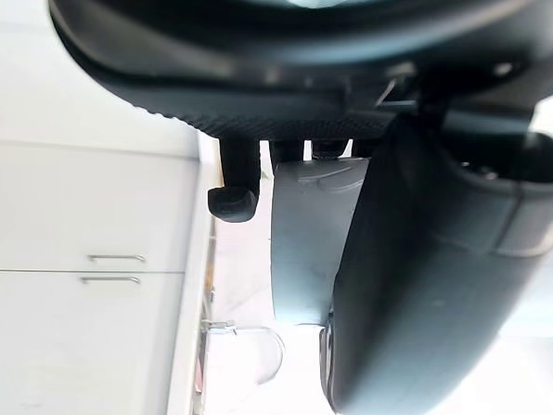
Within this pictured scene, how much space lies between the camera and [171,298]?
0.768 meters

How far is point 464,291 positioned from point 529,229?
0.014 m

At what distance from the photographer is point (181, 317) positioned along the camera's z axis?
2.373 feet

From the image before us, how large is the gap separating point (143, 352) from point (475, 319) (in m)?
0.818

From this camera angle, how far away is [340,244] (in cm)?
9.1

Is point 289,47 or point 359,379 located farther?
point 359,379

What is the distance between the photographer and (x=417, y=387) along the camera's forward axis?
0.061 metres

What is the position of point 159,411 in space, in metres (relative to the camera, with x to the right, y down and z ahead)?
(-0.272, 0.474, 0.639)

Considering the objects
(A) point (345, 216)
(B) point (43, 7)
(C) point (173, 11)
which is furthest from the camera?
(B) point (43, 7)

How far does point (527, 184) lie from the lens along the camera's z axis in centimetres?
3.9

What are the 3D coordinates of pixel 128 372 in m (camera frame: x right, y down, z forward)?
(-0.353, 0.396, 0.670)

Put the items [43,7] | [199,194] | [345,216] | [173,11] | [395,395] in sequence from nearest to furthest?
[173,11], [395,395], [345,216], [43,7], [199,194]

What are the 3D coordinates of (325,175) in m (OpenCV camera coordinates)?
(0.018, -0.012, 0.103)

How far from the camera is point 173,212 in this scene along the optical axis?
900 mm

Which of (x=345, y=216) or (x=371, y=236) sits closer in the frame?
(x=371, y=236)

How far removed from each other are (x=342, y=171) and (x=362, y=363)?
6.5 centimetres

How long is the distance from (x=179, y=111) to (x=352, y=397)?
0.083m

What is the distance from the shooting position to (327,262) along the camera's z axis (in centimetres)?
9.2

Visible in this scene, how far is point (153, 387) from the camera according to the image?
66.1cm

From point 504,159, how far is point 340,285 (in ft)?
0.159

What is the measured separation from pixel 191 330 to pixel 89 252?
0.362 m

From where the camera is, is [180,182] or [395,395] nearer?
[395,395]

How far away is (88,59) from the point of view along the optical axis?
53 mm
